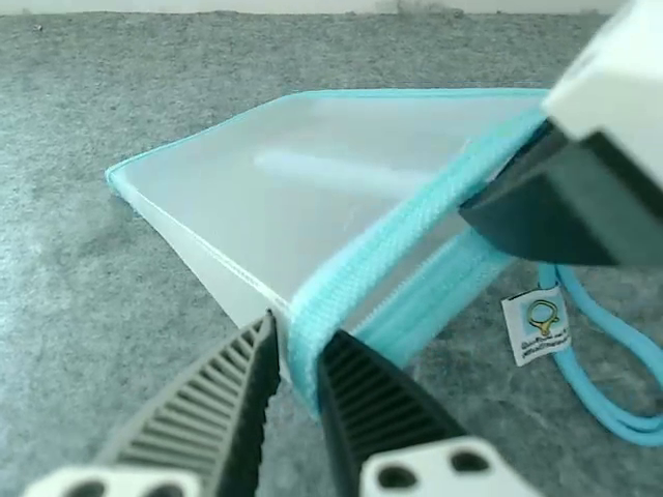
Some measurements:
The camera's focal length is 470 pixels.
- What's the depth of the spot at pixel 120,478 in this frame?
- approximately 7.0 cm
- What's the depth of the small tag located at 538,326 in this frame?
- approximately 21.4 cm
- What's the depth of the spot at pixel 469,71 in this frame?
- approximately 33.5 cm
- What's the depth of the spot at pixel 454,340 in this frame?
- approximately 21.3 cm
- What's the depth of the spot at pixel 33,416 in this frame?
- approximately 18.9 cm
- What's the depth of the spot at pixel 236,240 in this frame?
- approximately 16.9 cm
